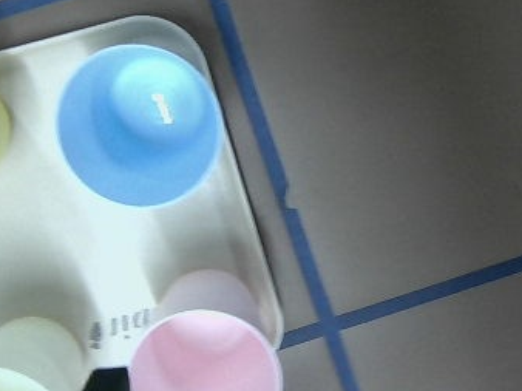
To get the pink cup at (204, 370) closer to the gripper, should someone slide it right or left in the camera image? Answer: right
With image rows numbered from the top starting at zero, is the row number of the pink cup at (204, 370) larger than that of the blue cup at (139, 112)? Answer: yes
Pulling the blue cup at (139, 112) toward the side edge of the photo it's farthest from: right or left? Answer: right
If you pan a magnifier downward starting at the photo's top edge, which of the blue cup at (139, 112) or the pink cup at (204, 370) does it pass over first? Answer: the blue cup
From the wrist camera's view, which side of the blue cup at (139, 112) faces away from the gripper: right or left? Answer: left
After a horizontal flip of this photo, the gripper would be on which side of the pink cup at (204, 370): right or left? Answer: left
